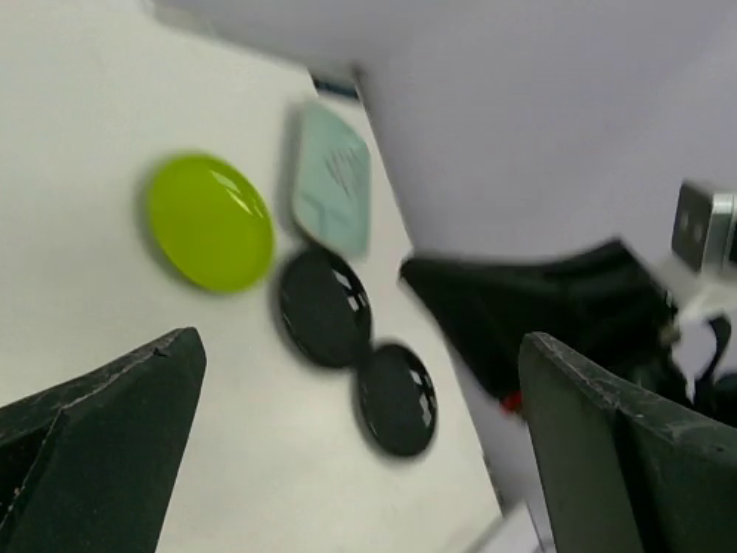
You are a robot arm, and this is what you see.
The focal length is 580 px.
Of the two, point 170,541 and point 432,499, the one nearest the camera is point 170,541.
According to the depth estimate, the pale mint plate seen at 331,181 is 0.773m from the camera.
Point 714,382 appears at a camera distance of 0.303m.
